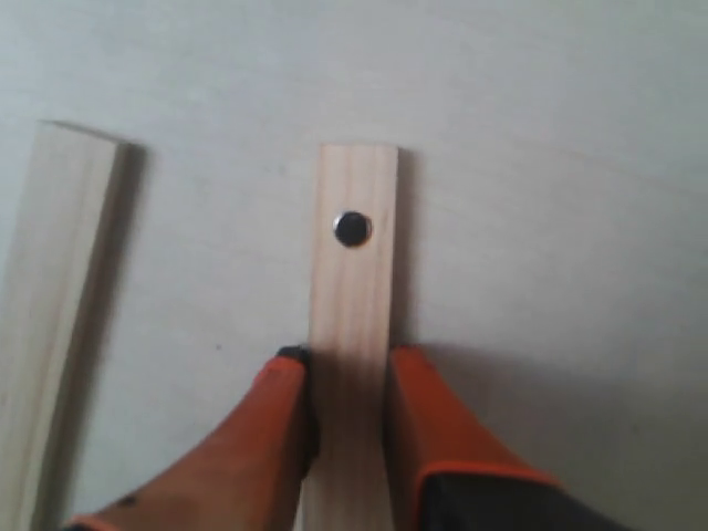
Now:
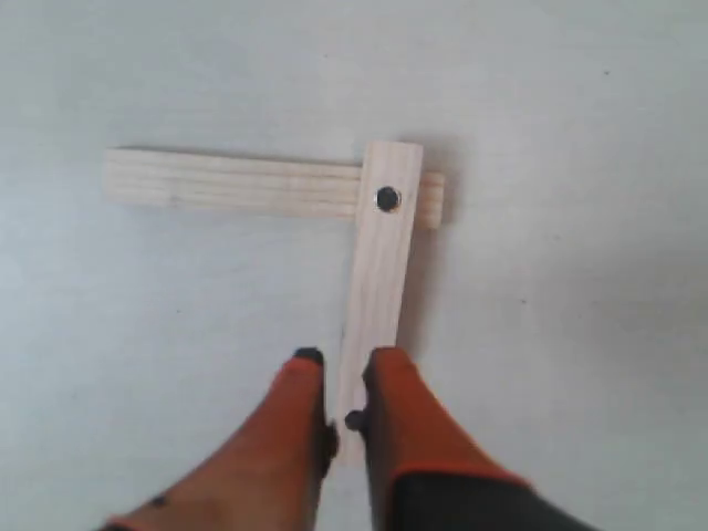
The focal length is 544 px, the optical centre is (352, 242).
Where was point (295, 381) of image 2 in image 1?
on the gripper
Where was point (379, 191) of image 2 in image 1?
moved
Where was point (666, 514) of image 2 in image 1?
out of view
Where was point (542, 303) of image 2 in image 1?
out of view
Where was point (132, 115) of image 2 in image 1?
out of view
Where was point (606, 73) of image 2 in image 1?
out of view
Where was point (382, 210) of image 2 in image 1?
moved
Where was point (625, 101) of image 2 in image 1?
out of view
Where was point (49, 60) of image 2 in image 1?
out of view
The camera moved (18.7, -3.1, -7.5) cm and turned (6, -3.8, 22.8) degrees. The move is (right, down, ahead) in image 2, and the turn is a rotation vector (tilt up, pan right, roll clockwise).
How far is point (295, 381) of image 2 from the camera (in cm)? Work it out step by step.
In image 1: it moves with the camera, so can't triangulate
Depth ~ 9.8 cm
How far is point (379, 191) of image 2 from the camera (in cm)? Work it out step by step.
In image 1: it moved, so can't triangulate
Depth ~ 15.4 cm
